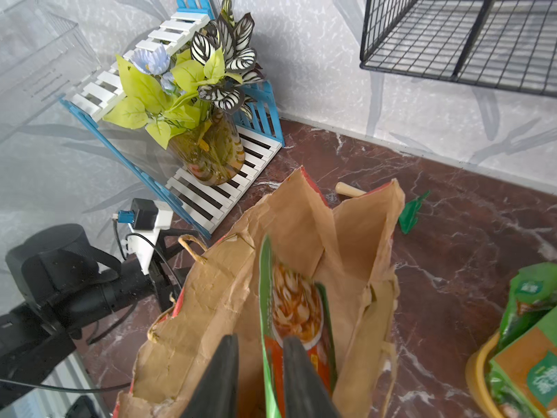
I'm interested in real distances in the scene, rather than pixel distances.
Q: Please give distance of the point at column 247, row 219 from the point at column 24, row 376.
A: 27.1 cm
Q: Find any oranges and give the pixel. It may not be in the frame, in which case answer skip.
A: skip
Q: how far between the point at column 211, row 169 and the point at column 238, row 43
A: 25.8 cm
Q: depth from camera for the bag located at column 219, row 289
It may not be in the frame, in which case answer skip.
A: 23.7 cm
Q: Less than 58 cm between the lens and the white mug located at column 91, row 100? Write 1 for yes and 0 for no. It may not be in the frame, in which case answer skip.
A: skip
